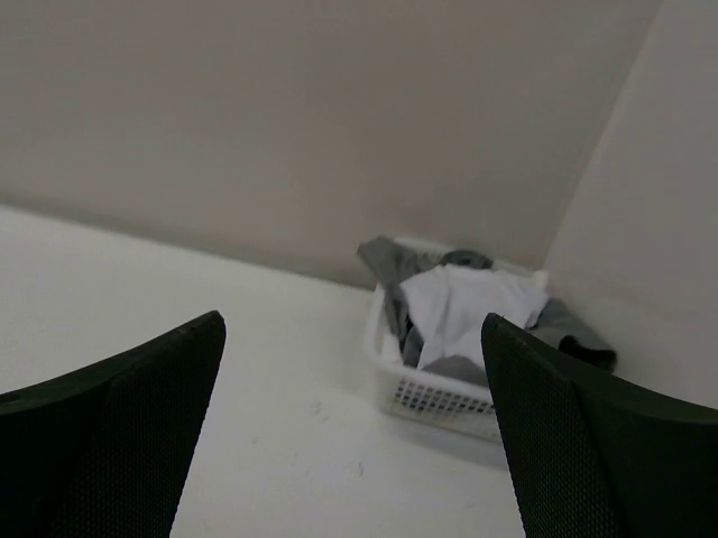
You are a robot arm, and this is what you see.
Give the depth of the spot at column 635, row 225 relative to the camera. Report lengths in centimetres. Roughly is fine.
Around 52 cm.
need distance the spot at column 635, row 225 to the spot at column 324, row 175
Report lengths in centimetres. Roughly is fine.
Estimated: 45 cm.
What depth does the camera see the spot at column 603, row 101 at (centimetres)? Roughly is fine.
It's about 62 cm away.
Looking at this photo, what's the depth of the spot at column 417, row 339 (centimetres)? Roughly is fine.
Somewhere near 56 cm.
